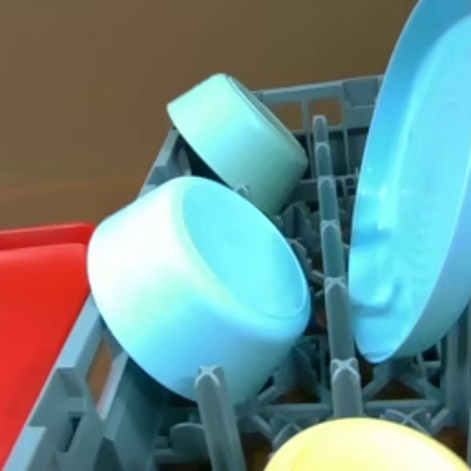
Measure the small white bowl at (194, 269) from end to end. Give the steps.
True size ≈ 9.9 cm
Opposite edges: (131, 205), (269, 371)
Apparent size = √((269 - 131)² + (371 - 205)²) = 216 px
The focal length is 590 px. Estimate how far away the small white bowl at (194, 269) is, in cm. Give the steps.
Depth = focal length × true size / apparent size = 590 × 9.9 / 216 = 27.0 cm
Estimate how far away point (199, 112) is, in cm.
41.0
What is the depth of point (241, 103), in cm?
40.4
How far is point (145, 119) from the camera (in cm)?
62.0
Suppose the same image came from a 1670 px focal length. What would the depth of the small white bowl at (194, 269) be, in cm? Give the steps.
Depth = focal length × true size / apparent size = 1670 × 9.9 / 216 = 76.5 cm
